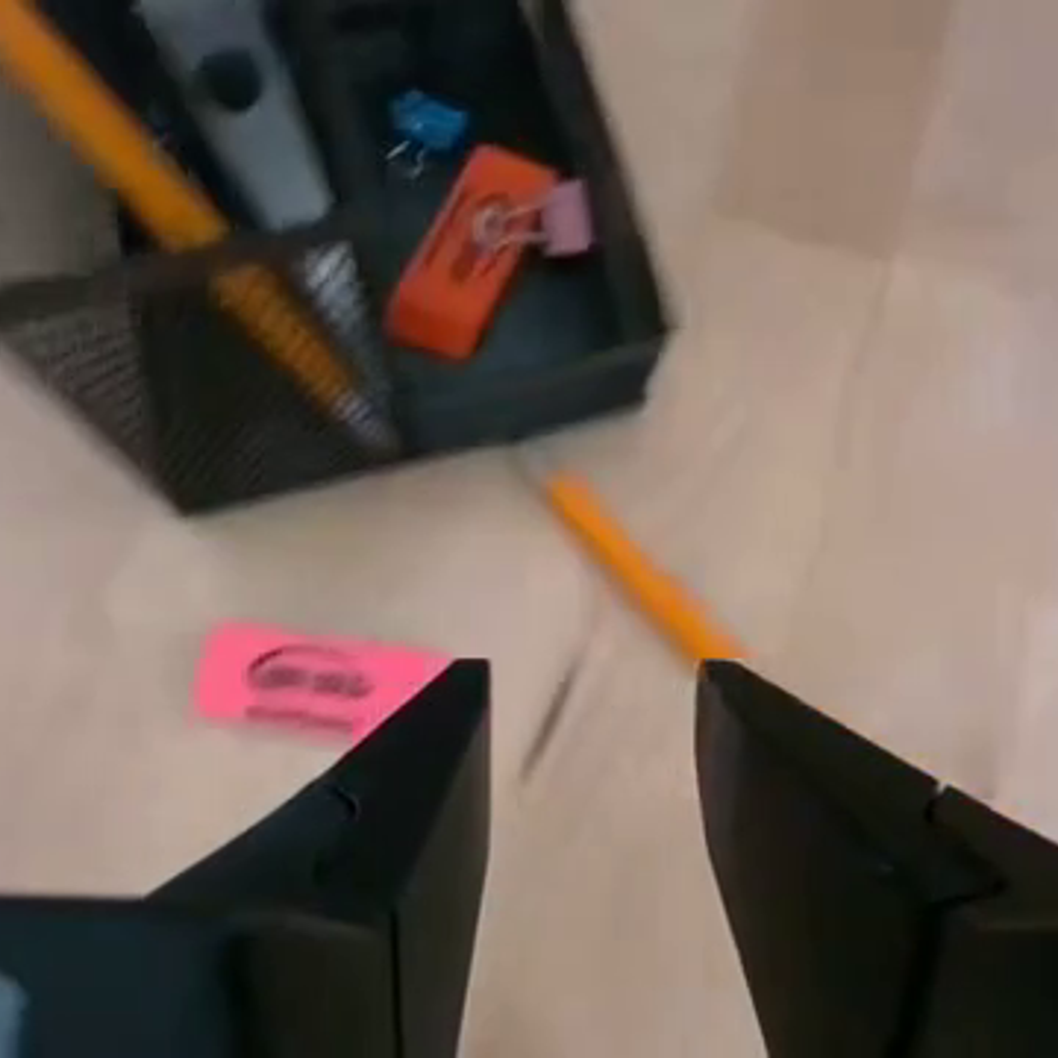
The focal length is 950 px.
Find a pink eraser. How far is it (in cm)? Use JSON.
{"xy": [315, 683], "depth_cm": 19.7}
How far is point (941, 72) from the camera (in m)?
0.24
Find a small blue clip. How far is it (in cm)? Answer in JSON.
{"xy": [424, 130], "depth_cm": 22.7}
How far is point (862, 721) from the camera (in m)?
0.20
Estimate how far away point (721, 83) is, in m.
0.24
